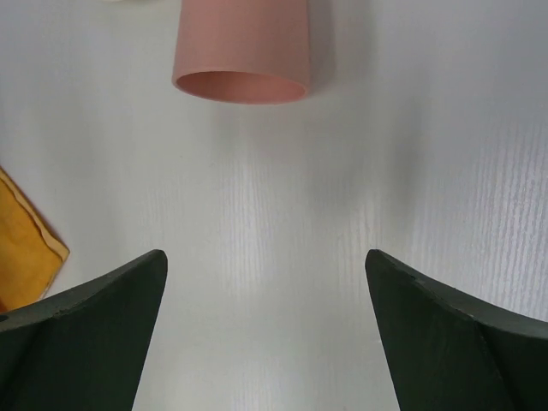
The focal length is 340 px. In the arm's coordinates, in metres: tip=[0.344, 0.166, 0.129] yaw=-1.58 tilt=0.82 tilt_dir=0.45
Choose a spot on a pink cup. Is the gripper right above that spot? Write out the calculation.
Pink cup: at (242, 51)
Spot straight below the gripper: (330, 215)
Gap right in the image ≈ -0.028 m
Gap up in the image ≈ 0.096 m
Image right, in the arm's axes = (cos(yaw), sin(yaw)) = (cos(-1.58), sin(-1.58)) = (-0.009, -1.000)
Image up, in the arm's axes = (-sin(yaw), cos(yaw)) = (1.000, -0.009)
Move = gap right * image right + gap up * image up = -0.028 * (-0.009, -1.000) + 0.096 * (1.000, -0.009) = (0.096, 0.027) m
New position = tip + move = (0.344, 0.166) + (0.096, 0.027) = (0.440, 0.193) m
Length of the move = sqrt(0.096^2 + 0.027^2) = 0.100 m
Lined up (within 0.02 m)? 0.100 >= 0.02, so no
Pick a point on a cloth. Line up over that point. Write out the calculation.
Cloth: at (32, 256)
Spot straight below the gripper: (330, 215)
Gap right in the image ≈ -0.377 m
Gap up in the image ≈ -0.084 m
Image right, in the arm's axes = (cos(yaw), sin(yaw)) = (cos(-1.58), sin(-1.58)) = (-0.009, -1.000)
Image up, in the arm's axes = (-sin(yaw), cos(yaw)) = (1.000, -0.009)
Move = gap right * image right + gap up * image up = -0.377 * (-0.009, -1.000) + (-0.084) * (1.000, -0.009) = (-0.081, 0.378) m
New position = tip + move = (0.344, 0.166) + (-0.081, 0.378) = (0.263, 0.544) m
Length of the move = sqrt((-0.081)^2 + 0.378^2) = 0.387 m
Lined up to begin with (within 0.02 m)? 0.387 >= 0.02, so no
